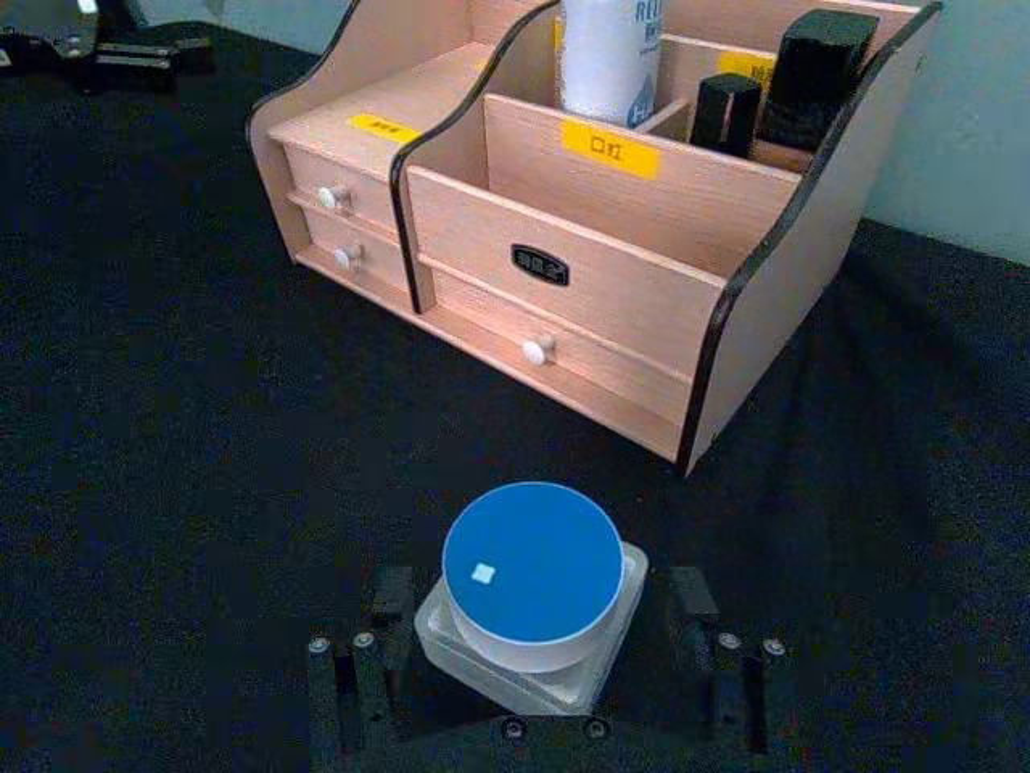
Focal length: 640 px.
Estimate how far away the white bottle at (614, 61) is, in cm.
28.3
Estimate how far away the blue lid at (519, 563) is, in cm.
18.6
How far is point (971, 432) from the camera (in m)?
0.276
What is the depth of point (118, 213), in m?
0.454
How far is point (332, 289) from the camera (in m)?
0.377
